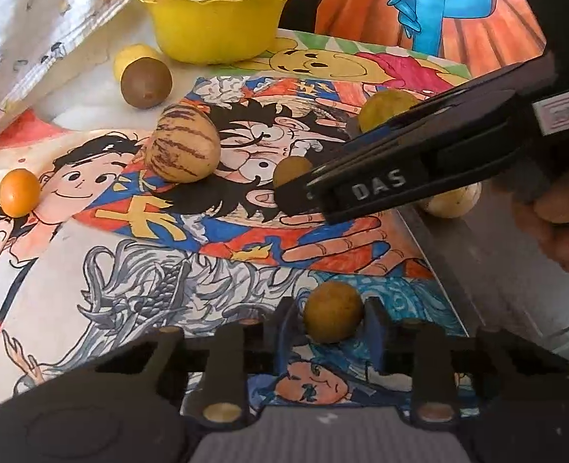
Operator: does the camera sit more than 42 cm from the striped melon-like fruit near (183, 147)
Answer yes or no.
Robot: no
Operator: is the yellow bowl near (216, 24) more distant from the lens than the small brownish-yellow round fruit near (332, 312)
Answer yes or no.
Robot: yes
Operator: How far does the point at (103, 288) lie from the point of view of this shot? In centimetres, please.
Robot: 17.2 cm
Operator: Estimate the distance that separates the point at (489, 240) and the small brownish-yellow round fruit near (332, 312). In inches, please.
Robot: 5.5 in
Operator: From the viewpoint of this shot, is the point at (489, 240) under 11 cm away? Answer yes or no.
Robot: no
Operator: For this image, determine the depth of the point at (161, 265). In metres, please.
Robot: 0.189 m
